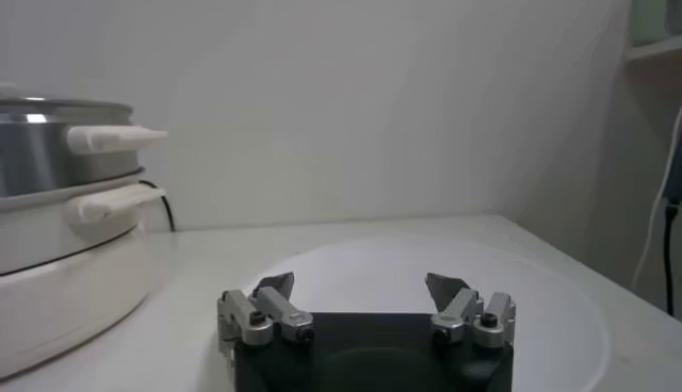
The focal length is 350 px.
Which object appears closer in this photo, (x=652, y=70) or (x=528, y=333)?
(x=528, y=333)

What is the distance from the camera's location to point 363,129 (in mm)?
648

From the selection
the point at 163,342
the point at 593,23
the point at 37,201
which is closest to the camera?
the point at 37,201

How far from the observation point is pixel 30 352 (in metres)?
0.292

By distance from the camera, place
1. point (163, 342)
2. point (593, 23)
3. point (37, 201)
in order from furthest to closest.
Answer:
point (593, 23)
point (163, 342)
point (37, 201)

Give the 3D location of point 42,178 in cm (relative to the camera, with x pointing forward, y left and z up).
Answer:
(28.3, 24.8, 1.6)

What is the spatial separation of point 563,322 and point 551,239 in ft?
1.561

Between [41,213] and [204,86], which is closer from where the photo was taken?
[41,213]

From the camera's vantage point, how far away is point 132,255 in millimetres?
378

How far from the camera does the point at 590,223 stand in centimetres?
69.9

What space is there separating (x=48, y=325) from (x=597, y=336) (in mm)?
442

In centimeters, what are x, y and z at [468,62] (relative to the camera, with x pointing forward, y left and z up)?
(62.3, -22.1, 24.3)

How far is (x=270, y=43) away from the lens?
60.9 centimetres

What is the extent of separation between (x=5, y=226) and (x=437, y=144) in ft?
1.960

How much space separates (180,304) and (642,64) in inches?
33.33

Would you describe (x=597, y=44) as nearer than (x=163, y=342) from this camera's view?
No

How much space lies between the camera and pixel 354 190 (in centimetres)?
67.4

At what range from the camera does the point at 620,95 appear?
0.642m

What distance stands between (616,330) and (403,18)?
540mm

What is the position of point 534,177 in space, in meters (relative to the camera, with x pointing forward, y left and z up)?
(0.675, -0.369, 0.039)

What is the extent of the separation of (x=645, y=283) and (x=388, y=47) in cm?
65.6

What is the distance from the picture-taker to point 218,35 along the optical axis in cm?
60.5

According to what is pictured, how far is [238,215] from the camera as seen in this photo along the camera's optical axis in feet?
2.236
